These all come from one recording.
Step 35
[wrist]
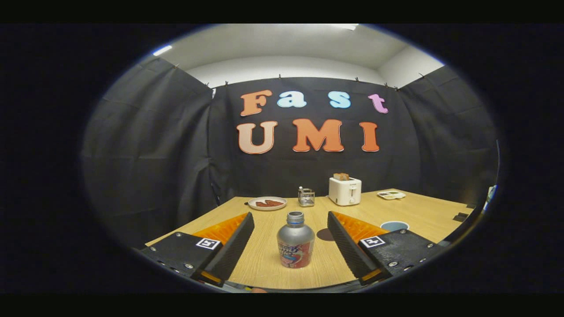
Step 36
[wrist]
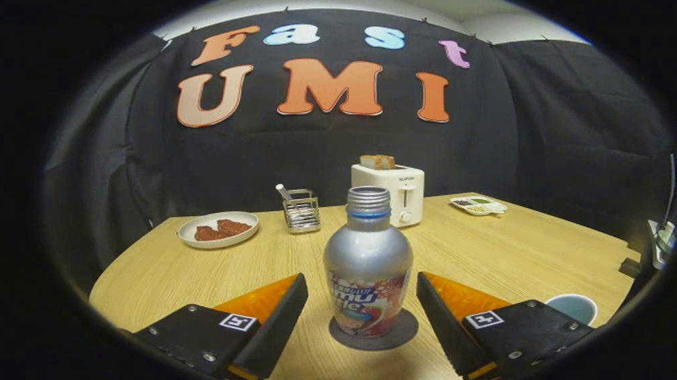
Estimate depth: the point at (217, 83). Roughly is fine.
54 centimeters
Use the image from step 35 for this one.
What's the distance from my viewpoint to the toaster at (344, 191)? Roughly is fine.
61 centimeters
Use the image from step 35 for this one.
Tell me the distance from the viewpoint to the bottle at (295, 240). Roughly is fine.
20 centimeters
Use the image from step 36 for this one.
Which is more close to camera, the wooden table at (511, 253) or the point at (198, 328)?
the point at (198, 328)
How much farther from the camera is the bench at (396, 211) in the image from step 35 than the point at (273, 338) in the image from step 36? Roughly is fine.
38 centimeters
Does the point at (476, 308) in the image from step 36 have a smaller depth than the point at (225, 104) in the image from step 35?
yes
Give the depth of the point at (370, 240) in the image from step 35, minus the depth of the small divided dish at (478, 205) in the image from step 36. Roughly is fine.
-47 centimeters
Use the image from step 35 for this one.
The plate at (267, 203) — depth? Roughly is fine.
70 centimeters
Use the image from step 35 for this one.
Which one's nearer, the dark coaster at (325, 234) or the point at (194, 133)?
the dark coaster at (325, 234)
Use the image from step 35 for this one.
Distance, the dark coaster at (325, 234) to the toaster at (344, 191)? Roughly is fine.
31 centimeters
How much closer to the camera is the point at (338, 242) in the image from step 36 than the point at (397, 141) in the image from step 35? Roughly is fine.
65 centimeters
